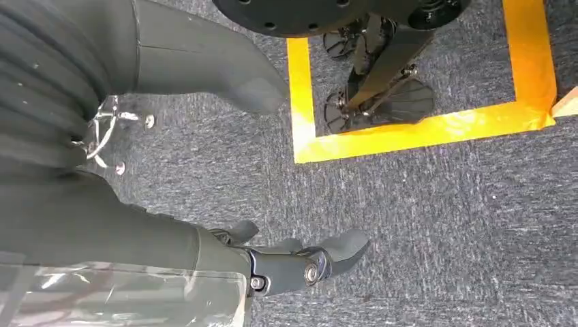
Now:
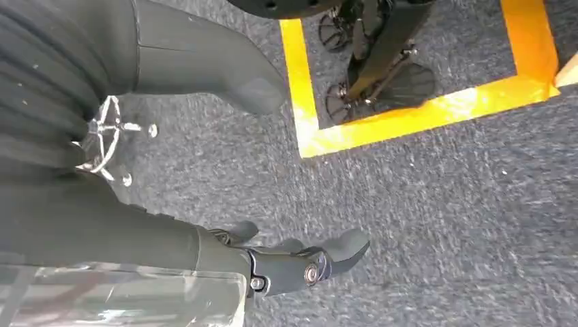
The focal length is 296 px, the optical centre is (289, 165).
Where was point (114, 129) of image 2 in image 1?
[110, 117]
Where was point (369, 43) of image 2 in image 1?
[370, 59]
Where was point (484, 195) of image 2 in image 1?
[472, 217]
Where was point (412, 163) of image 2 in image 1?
[404, 179]
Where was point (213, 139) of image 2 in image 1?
[209, 136]
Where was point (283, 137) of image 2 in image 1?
[279, 141]
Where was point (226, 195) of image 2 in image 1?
[218, 193]
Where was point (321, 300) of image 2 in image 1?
[303, 307]
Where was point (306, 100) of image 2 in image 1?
[305, 106]
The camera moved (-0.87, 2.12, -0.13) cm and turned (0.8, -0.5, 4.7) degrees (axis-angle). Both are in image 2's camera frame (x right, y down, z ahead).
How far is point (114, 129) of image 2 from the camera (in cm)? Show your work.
In image 1: (110, 117)
Lens distortion: small
Without the rotation = (110, 117) rotated by (-0.8, 0.5, -4.7) degrees = (111, 136)
Disparity in y = 136 - 129 = 7 px, too small to triangulate
Depth ≈ 102.4 cm
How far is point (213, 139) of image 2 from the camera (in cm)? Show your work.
In image 1: (209, 136)
Lens distortion: small
Without the rotation = (209, 136) rotated by (-0.8, 0.5, -4.7) degrees = (210, 147)
Disparity in y = 147 - 139 = 8 px, too small to triangulate
Depth ≈ 85.9 cm
